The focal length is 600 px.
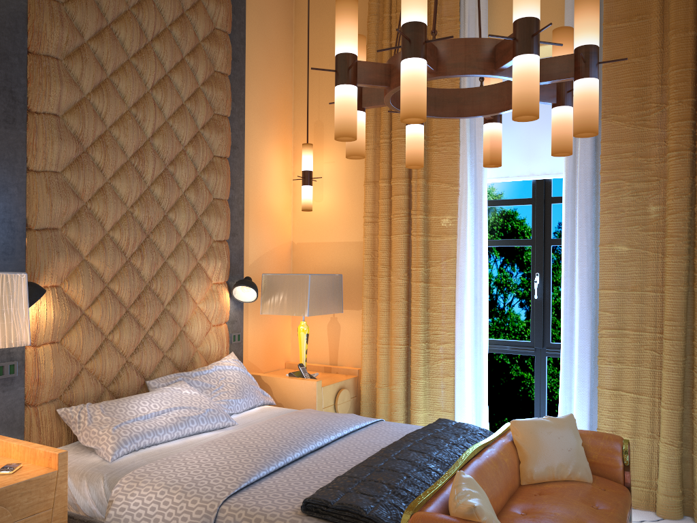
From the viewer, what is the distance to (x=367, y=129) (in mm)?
4544

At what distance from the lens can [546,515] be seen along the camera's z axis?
2565 mm

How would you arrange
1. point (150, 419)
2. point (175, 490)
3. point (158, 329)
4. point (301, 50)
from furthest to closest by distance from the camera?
point (301, 50) → point (158, 329) → point (150, 419) → point (175, 490)

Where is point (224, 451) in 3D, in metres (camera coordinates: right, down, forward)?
(-0.58, 0.83, 2.82)

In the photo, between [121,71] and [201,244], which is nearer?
[121,71]

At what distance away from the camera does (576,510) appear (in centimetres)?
264

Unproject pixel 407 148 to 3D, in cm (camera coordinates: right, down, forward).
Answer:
(28, -60, 288)

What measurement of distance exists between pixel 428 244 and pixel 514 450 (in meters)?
1.73

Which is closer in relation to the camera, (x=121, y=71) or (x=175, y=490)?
(x=175, y=490)

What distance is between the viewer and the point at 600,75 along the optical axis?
12.8ft

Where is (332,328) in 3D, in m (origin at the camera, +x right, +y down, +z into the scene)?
(-0.13, 0.44, 4.92)

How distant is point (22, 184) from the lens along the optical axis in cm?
297

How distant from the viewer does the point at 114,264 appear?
3.40 metres

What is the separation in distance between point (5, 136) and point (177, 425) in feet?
5.47

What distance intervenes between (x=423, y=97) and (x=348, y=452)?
5.77 ft

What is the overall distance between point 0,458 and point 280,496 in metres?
1.23

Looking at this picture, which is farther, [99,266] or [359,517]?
[99,266]

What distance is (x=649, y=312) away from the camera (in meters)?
3.68

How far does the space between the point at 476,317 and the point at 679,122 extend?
1741mm

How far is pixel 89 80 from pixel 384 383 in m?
2.76

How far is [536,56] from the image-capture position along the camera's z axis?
1943 millimetres

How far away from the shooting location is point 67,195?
3.14 m

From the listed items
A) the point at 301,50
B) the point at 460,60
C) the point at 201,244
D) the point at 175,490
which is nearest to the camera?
the point at 460,60
